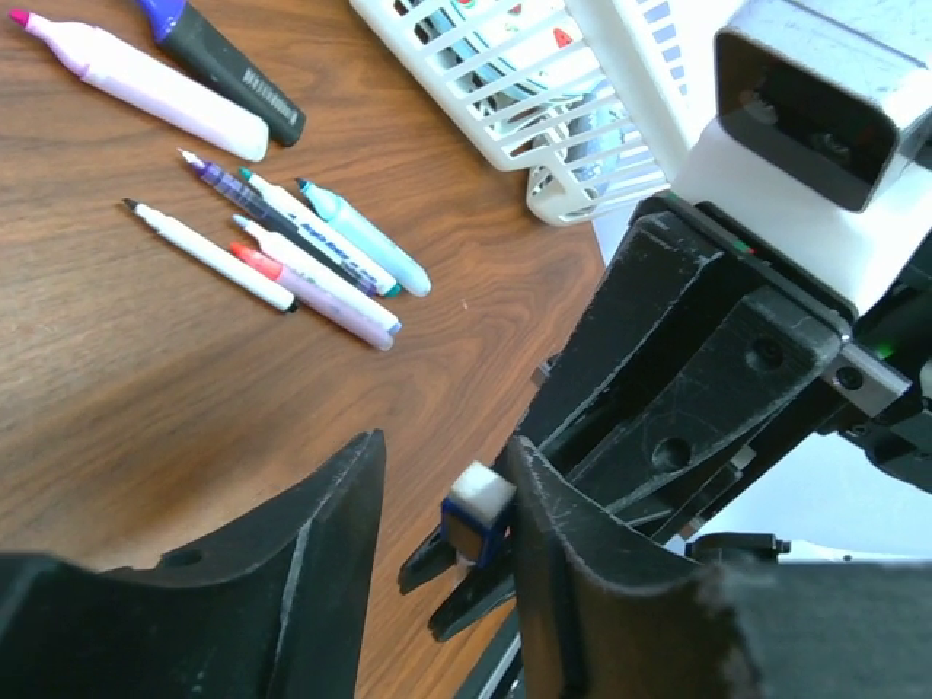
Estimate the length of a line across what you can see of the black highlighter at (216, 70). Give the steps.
Actual size ≈ 2.4 cm
Endpoints: (204, 84), (237, 49)
Size in the image = √((237 - 204)² + (84 - 49)²) = 48 px
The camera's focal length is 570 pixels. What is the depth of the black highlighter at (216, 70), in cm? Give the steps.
Distance = focal length × actual size / size in the image = 570 × 2.4 / 48 = 28.5 cm
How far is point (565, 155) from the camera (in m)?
0.453
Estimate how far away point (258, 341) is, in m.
0.275
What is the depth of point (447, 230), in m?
0.413
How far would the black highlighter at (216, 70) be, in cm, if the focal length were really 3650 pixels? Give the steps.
Distance = focal length × actual size / size in the image = 3650 × 2.4 / 48 = 182.5 cm
